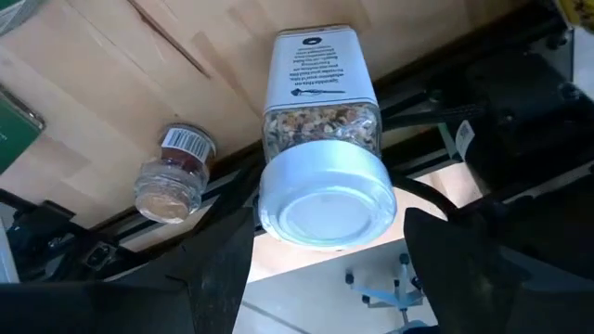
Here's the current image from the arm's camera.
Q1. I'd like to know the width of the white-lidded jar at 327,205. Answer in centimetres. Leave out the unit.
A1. 4.3

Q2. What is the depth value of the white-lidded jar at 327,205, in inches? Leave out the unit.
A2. 3.8

